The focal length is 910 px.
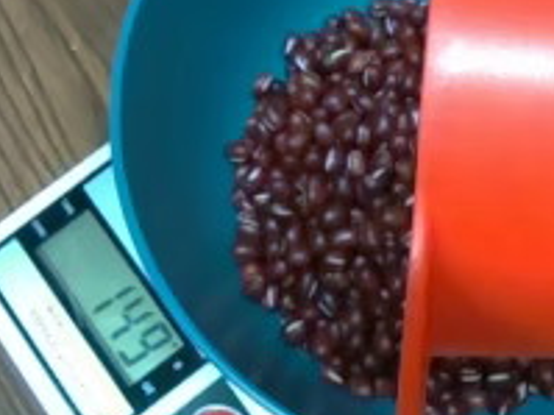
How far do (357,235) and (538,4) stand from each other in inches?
5.24

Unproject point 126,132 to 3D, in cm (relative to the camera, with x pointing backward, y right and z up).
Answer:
(-20.0, -3.1, 1.6)

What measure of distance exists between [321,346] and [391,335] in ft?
0.056

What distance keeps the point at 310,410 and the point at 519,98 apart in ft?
0.329

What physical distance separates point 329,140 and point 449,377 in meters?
0.070

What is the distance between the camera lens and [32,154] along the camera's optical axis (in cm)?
31.3

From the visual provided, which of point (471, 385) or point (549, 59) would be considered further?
point (471, 385)

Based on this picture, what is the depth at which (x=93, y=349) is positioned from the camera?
272mm

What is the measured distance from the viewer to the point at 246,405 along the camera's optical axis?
0.259 metres

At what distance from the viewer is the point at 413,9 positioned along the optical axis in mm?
257

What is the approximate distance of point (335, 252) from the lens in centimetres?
22.9

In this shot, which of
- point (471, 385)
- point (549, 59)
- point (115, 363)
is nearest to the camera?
point (549, 59)

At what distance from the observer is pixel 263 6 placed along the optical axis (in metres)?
0.247

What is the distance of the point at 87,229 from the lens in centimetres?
28.2

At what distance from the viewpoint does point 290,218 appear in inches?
9.18

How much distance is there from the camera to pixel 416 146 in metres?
0.234

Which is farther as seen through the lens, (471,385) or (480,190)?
(471,385)

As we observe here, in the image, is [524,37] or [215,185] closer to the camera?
[524,37]

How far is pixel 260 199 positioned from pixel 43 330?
84 mm

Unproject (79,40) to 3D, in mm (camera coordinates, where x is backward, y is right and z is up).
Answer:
(-325, -65, 57)

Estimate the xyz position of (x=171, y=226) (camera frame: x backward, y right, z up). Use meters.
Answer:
(-0.206, -0.022, -0.004)

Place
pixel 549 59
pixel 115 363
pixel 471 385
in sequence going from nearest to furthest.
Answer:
pixel 549 59
pixel 471 385
pixel 115 363

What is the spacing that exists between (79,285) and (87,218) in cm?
2.0
